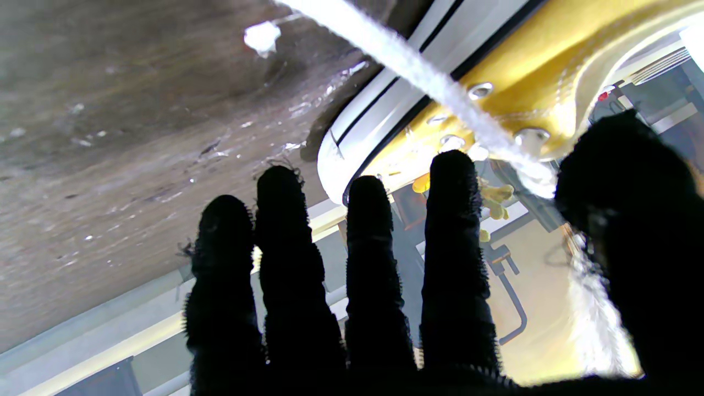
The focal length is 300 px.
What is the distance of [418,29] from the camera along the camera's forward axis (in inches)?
4.82

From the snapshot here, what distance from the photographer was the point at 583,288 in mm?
558

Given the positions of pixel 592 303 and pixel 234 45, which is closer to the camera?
pixel 234 45

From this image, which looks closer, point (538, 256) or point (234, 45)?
point (234, 45)

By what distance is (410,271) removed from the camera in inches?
20.31

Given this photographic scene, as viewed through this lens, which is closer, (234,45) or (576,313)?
(234,45)

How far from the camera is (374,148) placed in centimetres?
16.2

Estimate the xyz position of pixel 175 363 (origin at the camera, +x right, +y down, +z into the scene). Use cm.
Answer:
(-26.3, 24.2, 44.9)

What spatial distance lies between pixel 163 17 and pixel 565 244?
69.0 centimetres

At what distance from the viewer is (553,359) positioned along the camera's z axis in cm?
53.8

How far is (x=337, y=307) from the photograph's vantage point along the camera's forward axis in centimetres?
50.1

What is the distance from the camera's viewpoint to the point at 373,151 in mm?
163

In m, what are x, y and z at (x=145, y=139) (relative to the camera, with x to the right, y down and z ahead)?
(-0.075, -0.023, 0.110)

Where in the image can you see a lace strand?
(417,77)

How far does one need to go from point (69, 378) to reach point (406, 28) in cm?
61.4

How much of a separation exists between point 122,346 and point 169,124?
48.2 cm

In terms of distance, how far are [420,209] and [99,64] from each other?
0.505 meters

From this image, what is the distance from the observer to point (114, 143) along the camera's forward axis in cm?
10.2
